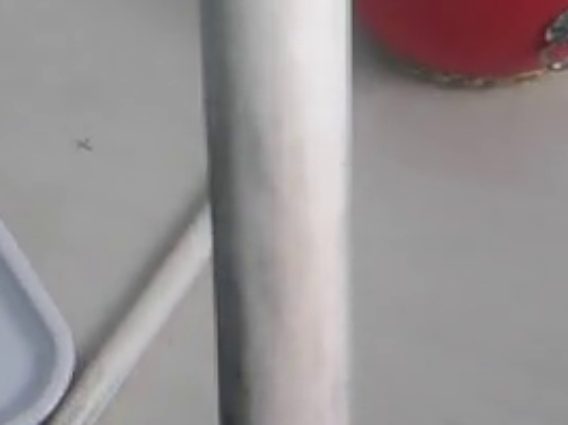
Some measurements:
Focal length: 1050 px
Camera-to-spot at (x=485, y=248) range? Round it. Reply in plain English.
Roughly 0.41 m from the viewpoint.
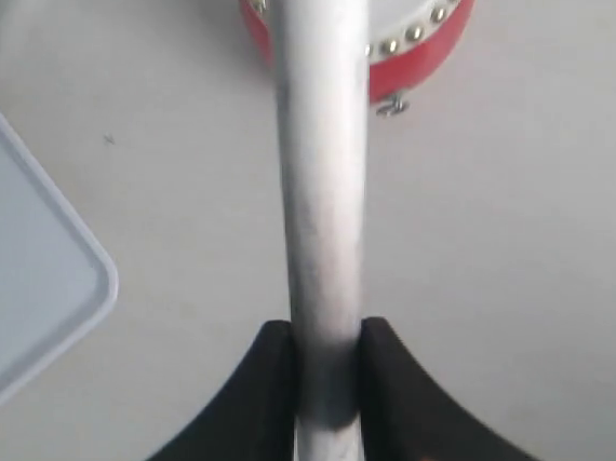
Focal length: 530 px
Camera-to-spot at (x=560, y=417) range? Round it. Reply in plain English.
Roughly 0.35 m from the viewpoint.
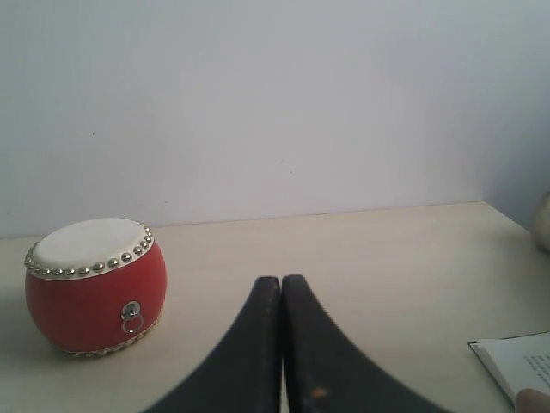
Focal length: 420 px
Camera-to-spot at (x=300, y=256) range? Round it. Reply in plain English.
Roughly 0.59 m from the viewpoint.
